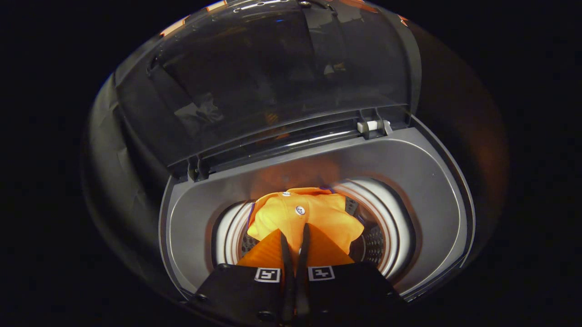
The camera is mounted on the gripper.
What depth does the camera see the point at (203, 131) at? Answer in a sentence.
That's 14.2 cm.
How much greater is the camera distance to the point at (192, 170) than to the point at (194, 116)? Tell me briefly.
Estimated 4.2 cm.
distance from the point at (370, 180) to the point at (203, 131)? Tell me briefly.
~23.3 cm
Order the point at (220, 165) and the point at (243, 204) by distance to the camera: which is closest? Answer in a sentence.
I'd say the point at (220, 165).
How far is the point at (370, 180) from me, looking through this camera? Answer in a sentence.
The camera is 19.8 cm from the point at (370, 180).
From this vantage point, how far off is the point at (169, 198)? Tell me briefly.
Close to 15.7 cm.
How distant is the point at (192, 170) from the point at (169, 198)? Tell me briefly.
Best guess: 6.7 cm.
